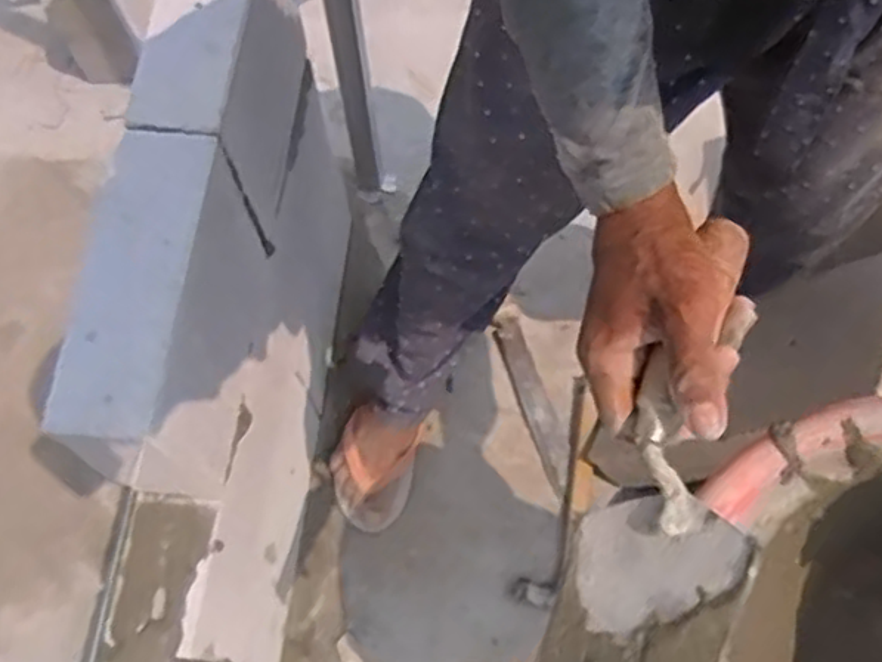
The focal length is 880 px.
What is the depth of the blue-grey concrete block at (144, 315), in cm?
70.1
